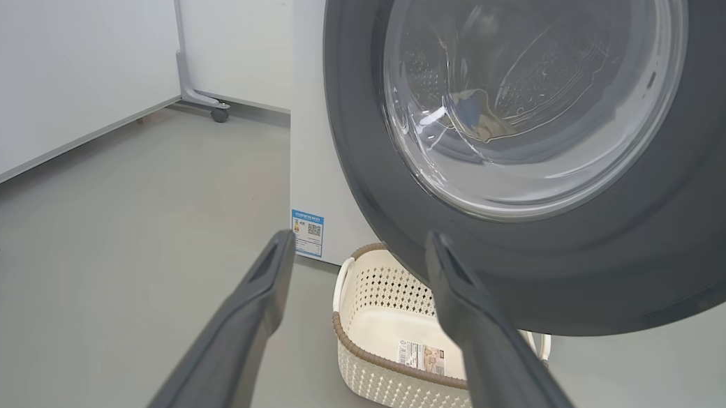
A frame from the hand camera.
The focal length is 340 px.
If I'm looking through this camera, how far away is the basket at pixel (387, 381)?
=> Roughly 43.7 cm.
If I'm looking through this camera, how far away is the point at (220, 90)?
=> Roughly 120.0 cm.
If I'm looking through this camera, how far away is the point at (639, 100)?
=> Roughly 40.9 cm.
If I'm looking through this camera, how far away is the point at (10, 301)?
=> Roughly 57.9 cm.
